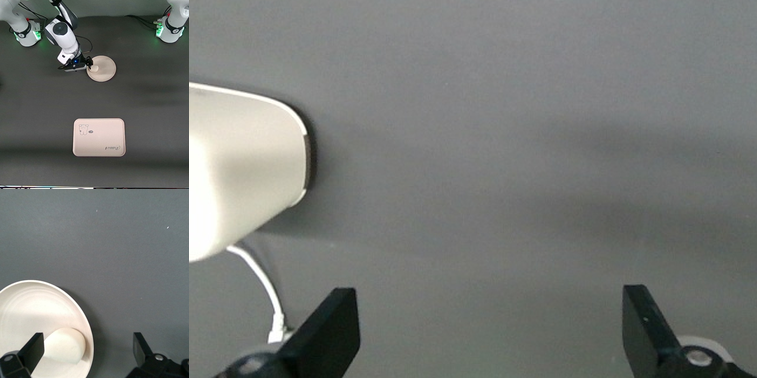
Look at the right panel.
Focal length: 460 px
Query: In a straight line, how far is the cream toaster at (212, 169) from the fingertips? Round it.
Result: About 14 inches straight-line.
